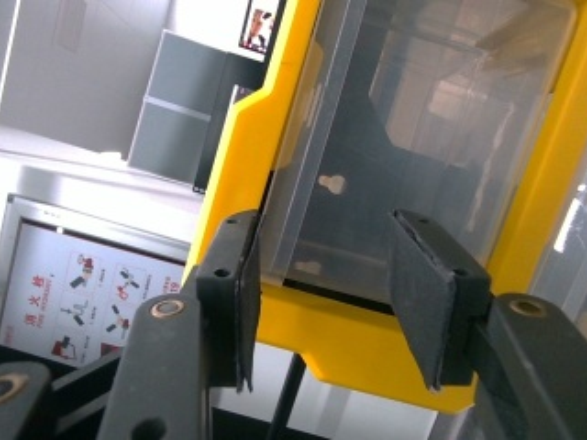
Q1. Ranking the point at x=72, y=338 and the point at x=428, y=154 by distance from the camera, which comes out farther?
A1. The point at x=72, y=338.

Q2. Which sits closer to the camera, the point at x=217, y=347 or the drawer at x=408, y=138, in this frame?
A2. The point at x=217, y=347.

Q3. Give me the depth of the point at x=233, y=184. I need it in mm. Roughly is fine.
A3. About 120 millimetres.

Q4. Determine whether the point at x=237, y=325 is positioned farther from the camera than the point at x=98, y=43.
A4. No.

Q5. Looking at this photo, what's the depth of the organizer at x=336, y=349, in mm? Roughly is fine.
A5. About 129 millimetres.

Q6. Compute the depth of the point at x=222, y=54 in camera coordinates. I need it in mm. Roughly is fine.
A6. About 1747 millimetres.

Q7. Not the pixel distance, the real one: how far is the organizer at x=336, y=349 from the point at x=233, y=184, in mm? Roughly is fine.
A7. About 62 millimetres.

